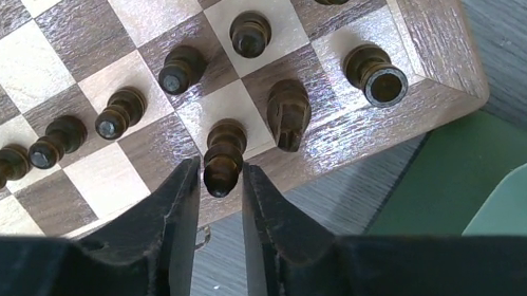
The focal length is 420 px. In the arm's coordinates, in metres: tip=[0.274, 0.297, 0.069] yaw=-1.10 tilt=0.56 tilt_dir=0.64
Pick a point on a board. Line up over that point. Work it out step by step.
Board: pixel (54, 3)
Going straight down, the gripper lands at: (218, 174)
Gap right in the image ≈ -0.067 m
Gap up in the image ≈ 0.058 m
Image right, in the arm's axes = (cos(yaw), sin(yaw)) = (cos(-1.10), sin(-1.10)) = (0.454, -0.891)
Image up, in the arm's axes = (-sin(yaw), cos(yaw)) = (0.891, 0.454)
Move = gap right × image right + gap up × image up = -0.067 × (0.454, -0.891) + 0.058 × (0.891, 0.454) = (0.021, 0.086) m
Target = tip + move = (0.274, 0.297) + (0.021, 0.086) = (0.295, 0.383) m
Distance to move = √(0.021² + 0.086²) = 0.089 m
Lined up before moving (within 0.02 m)? 0.089 ≥ 0.02, so no
